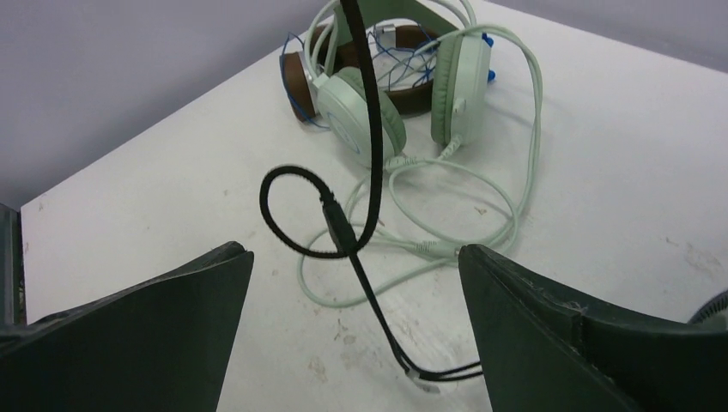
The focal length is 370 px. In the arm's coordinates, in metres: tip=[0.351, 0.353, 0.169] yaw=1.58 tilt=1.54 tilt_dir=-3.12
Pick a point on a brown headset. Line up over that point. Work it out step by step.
Brown headset: at (410, 99)
Where the gripper would land: (409, 364)
Error right in the picture ≈ 0.027 m
Error up in the picture ≈ 0.271 m
Picture right, in the arm's axes = (cos(yaw), sin(yaw)) = (cos(1.58), sin(1.58)) = (-0.009, 1.000)
Picture up, in the arm's axes = (-sin(yaw), cos(yaw)) = (-1.000, -0.009)
Move = error right × picture right + error up × picture up = 0.027 × (-0.009, 1.000) + 0.271 × (-1.000, -0.009) = (-0.271, 0.025) m
Target = tip + move = (0.351, 0.353) + (-0.271, 0.025) = (0.080, 0.378) m
Distance to move = √((-0.271)² + 0.025²) = 0.272 m
Lined up before the move (within 0.02 m)? 0.272 ≥ 0.02, so no
